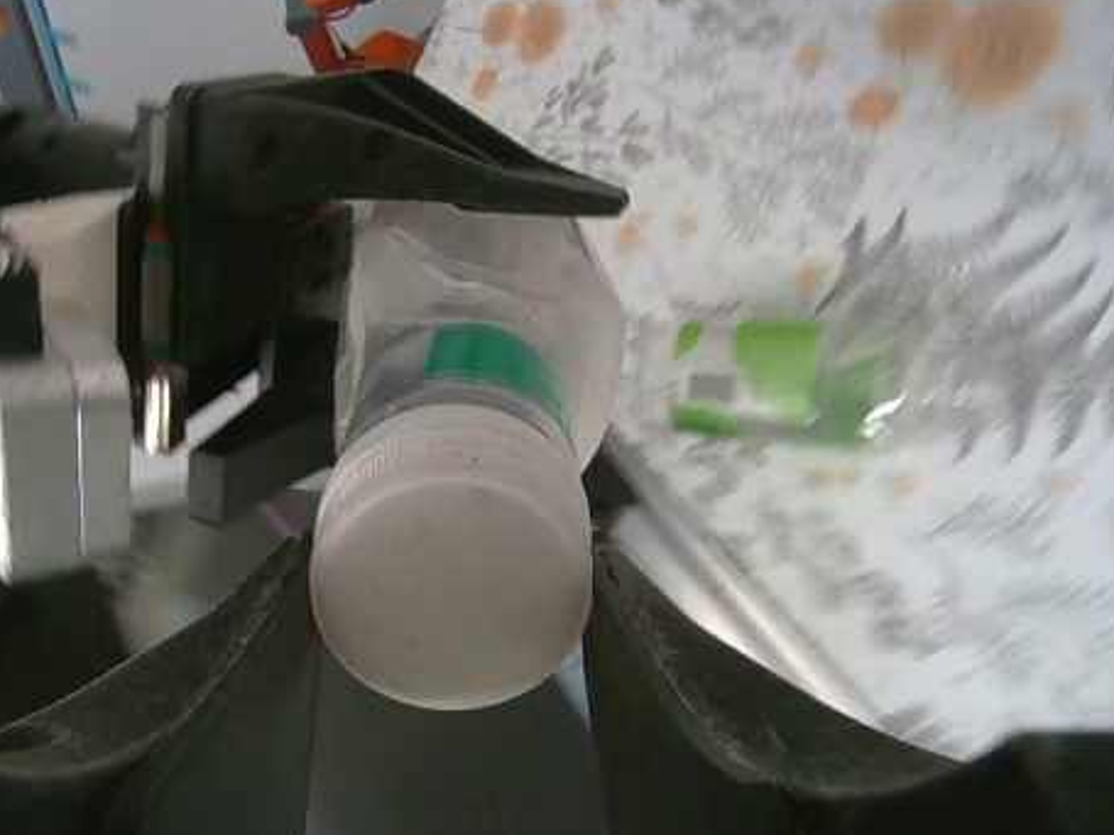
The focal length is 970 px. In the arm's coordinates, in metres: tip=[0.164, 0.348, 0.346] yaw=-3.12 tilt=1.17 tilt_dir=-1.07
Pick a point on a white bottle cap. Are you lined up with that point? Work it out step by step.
White bottle cap: pixel (451, 576)
Where the gripper would land if lowered straight down: (1094, 538)
Error right in the image ≈ 0.014 m, ignoring height (the point only appears left of the landing spot because of the viewpoint)
Error up in the image ≈ -0.002 m
Image right, in the arm's axes = (cos(yaw), sin(yaw)) = (cos(-3.12), sin(-3.12)) = (-1.000, -0.022)
Image up, in the arm's axes = (-sin(yaw), cos(yaw)) = (0.022, -1.000)
Move = error right × image right + error up × image up = 0.014 × (-1.000, -0.022) + (-0.002) × (0.022, -1.000) = (-0.014, 0.002) m
Goal = tip + move = (0.164, 0.348) + (-0.014, 0.002) = (0.150, 0.350) m
Length of the move = √((-0.014)² + 0.002²) = 0.014 m
Lined up (within 0.02 m)? 0.014 < 0.02, so yes
